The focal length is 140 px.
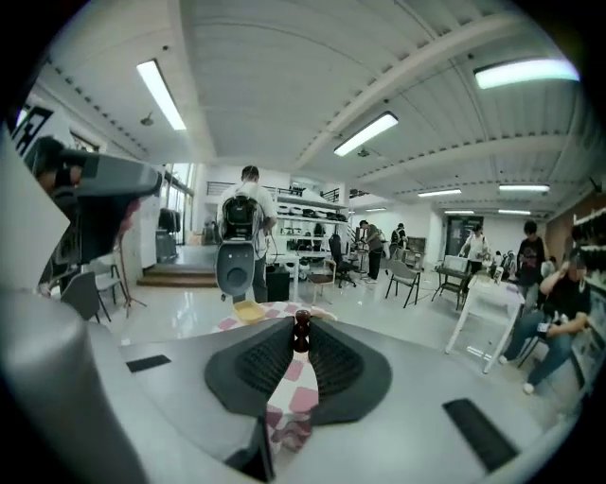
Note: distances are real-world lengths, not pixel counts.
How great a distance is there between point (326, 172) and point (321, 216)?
1.403 metres

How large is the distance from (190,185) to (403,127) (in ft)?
24.869

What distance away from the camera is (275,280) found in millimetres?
2114

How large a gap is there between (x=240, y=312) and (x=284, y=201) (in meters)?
2.744

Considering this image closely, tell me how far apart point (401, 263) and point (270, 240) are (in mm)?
2111

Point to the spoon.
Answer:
(301, 334)

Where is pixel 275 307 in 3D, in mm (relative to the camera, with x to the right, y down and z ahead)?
(-156, 359, 735)

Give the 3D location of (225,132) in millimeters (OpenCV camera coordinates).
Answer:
(-1420, -2015, 2035)

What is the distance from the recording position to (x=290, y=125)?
6.415 feet

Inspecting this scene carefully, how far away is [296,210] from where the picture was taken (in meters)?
3.025

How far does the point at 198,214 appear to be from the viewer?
563.4 cm

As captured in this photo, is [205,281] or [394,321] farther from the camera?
[205,281]

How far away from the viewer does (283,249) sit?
7.040ft

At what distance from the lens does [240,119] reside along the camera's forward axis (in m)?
1.748

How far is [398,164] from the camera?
2.753 m

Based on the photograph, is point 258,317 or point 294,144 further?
point 294,144

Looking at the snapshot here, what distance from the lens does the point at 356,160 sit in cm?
292.9

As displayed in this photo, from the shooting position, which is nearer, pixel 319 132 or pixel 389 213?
pixel 319 132
